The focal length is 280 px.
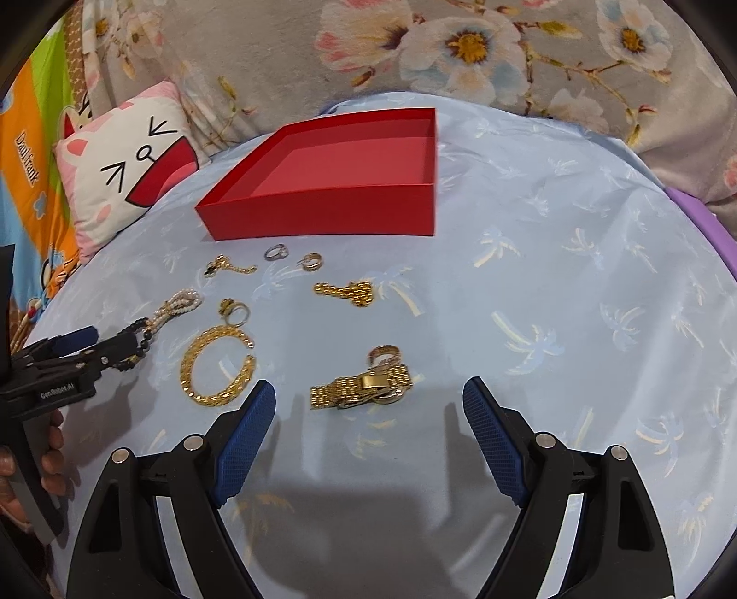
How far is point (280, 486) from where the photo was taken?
115 millimetres

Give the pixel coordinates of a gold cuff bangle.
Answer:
[219, 367]

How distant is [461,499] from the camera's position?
0.333 ft

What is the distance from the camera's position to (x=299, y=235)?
252 millimetres

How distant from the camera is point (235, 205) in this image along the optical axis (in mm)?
233

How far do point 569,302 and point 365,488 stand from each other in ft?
0.56

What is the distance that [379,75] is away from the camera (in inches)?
14.83

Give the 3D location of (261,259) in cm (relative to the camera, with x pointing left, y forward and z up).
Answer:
(9.7, 23.8, 4.5)

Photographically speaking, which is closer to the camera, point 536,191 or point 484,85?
point 536,191

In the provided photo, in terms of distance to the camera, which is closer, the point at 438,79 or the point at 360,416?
the point at 360,416

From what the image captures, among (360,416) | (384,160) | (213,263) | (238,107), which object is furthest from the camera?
(238,107)

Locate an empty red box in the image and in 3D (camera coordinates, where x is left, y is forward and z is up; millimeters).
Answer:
(341,175), at (35, 317, 162)

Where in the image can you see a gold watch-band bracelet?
(364, 385)

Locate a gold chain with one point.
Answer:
(346, 291)

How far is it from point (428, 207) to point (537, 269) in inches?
3.78

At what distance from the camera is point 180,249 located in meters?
0.29

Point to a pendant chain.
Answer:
(228,266)

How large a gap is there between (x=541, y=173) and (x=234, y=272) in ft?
1.19

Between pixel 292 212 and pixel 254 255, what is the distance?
0.06 meters

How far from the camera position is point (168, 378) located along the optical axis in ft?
0.54

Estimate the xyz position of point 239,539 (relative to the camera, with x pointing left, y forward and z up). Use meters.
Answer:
(0.064, 0.095, -0.113)

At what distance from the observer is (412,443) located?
0.12m
